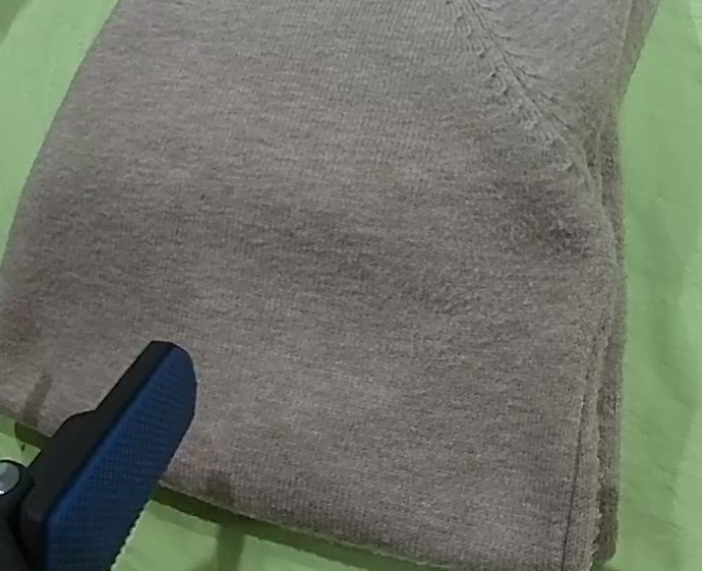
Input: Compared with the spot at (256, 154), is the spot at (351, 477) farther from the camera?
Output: No.
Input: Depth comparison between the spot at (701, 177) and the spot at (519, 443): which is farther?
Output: spot at (701, 177)
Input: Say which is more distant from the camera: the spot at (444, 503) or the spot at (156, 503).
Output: spot at (156, 503)
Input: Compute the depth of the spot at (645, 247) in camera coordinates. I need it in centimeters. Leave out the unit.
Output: 20.2
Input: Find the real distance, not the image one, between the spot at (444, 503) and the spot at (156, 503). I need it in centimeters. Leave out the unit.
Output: 11.5
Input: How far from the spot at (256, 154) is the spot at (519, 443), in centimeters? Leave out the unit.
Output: 11.7
